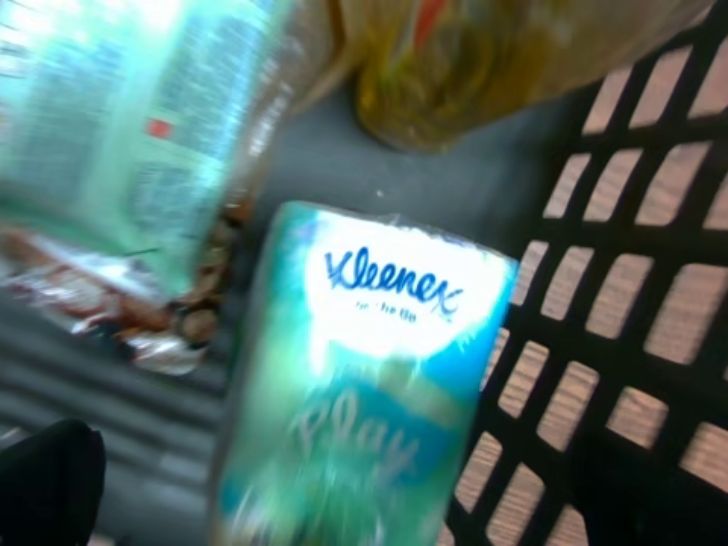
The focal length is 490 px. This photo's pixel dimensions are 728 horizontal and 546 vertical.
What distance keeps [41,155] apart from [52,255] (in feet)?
0.136

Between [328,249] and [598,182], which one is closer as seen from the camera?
[328,249]

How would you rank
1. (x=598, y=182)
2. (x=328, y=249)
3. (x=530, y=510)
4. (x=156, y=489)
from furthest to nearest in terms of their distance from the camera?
(x=156, y=489)
(x=598, y=182)
(x=530, y=510)
(x=328, y=249)

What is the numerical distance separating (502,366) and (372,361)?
103 mm

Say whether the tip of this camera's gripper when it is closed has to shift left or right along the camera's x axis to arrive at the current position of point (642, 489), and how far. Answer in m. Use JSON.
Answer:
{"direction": "right", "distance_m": 0.050}

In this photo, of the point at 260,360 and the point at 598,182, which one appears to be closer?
the point at 260,360

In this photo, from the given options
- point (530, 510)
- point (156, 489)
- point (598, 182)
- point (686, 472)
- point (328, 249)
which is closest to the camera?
point (328, 249)

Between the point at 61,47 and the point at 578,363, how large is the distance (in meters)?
0.177

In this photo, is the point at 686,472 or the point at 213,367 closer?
the point at 686,472

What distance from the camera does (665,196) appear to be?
0.498 feet

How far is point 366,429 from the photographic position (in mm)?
97

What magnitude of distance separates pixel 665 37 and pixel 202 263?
14.3 cm

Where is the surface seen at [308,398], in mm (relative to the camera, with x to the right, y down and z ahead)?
(-11, 24, 95)

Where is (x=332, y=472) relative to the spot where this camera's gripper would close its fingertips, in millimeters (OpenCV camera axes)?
(1, 6, 2)

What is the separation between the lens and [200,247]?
0.508 feet

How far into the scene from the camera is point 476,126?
142 mm

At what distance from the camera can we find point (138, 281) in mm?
164

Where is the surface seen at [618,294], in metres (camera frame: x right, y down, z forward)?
(0.076, 0.007, 0.153)

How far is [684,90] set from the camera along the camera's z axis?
162 mm

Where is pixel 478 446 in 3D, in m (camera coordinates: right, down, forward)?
(0.041, 0.062, 0.179)

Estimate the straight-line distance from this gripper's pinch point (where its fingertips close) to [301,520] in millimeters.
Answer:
17

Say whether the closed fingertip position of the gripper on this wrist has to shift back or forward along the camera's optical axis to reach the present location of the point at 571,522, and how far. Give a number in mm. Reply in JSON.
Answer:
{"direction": "forward", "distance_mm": 40}

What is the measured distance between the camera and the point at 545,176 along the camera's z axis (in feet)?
0.687

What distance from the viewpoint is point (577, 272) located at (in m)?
0.172

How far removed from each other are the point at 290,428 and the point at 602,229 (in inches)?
5.02

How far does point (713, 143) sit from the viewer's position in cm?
14.5

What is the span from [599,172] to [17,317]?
228 millimetres
